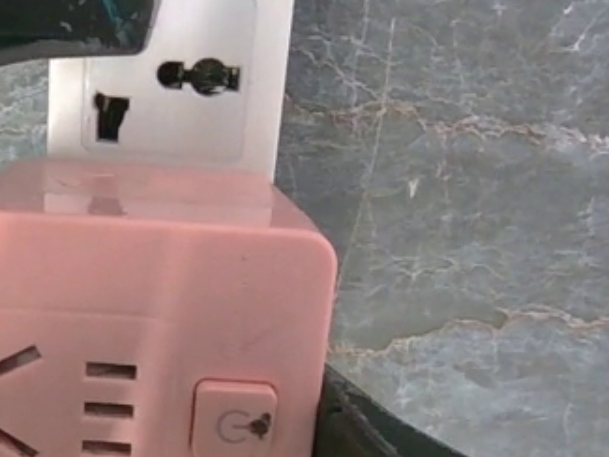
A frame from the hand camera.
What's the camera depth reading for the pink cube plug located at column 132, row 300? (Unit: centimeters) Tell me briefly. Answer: 11.5 centimetres from the camera.
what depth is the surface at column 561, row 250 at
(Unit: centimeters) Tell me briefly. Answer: 22.1 centimetres or so.
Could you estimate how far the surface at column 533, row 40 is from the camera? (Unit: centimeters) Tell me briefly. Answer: Looks like 20.6 centimetres.
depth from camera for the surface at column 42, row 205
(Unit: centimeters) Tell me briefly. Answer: I'd estimate 11.7 centimetres.
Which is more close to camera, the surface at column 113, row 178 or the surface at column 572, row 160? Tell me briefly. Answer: I'd say the surface at column 113, row 178.
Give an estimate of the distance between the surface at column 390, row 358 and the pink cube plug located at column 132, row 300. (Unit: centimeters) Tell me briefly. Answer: 12.0 centimetres or so.
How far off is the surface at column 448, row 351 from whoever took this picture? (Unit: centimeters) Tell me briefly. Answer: Approximately 22.4 centimetres.
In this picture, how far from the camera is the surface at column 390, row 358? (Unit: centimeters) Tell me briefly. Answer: The depth is 22.3 centimetres.
